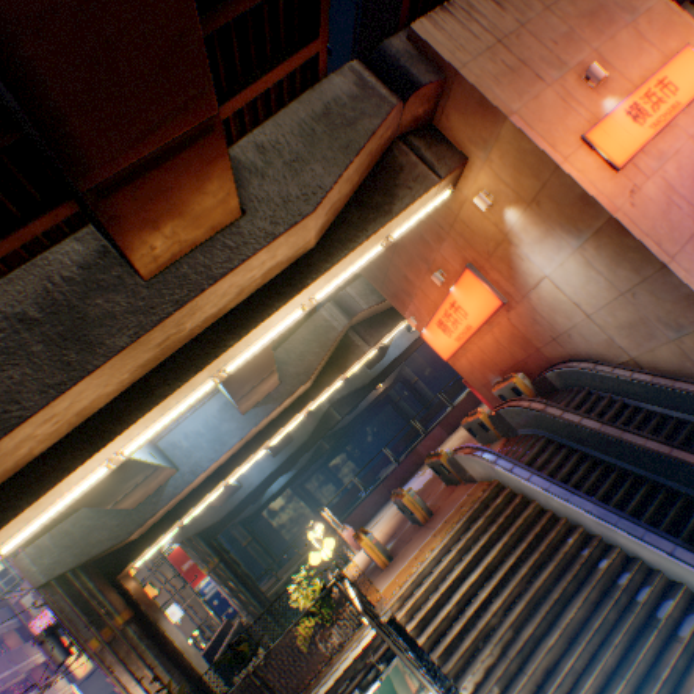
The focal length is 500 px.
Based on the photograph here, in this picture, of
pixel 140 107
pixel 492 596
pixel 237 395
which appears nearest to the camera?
pixel 140 107

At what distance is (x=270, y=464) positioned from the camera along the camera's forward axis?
43.2m

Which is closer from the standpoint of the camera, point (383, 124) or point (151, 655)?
point (383, 124)

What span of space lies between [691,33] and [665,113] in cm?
305

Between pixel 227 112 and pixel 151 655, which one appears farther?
pixel 151 655

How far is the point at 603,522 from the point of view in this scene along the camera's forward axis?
9.32 m

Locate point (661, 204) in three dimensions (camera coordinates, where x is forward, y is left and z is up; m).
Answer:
(9.96, -6.72, 3.05)

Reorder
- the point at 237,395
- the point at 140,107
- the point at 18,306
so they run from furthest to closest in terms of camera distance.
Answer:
the point at 237,395 > the point at 18,306 > the point at 140,107

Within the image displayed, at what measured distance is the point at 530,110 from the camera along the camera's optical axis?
1040 centimetres

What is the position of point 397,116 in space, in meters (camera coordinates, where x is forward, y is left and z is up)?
(11.07, -1.16, 5.15)

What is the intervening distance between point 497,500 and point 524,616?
2.83 m

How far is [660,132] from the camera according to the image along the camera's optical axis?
1041 cm

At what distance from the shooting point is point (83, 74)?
5.42 m

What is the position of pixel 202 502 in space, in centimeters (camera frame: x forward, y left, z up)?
(2315, 624, -685)

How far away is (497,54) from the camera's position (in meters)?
10.8

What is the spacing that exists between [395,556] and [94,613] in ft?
42.3

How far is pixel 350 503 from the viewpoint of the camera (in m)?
48.7

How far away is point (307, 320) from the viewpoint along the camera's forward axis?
2386cm

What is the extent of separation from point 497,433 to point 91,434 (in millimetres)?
11548

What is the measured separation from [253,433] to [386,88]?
52.7 feet

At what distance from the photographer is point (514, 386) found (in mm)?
16650

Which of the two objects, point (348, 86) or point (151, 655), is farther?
point (151, 655)

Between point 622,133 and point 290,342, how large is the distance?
16.3 metres
